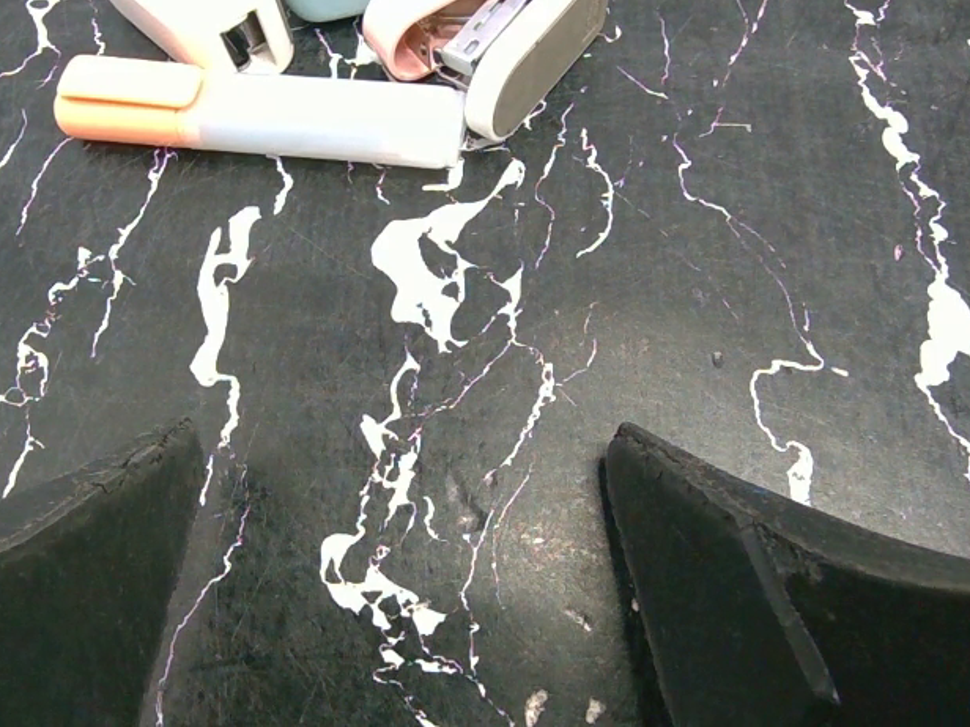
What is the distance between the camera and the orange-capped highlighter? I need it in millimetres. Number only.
185
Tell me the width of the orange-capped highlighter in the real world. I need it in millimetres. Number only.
22
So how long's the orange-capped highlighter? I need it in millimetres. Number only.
114
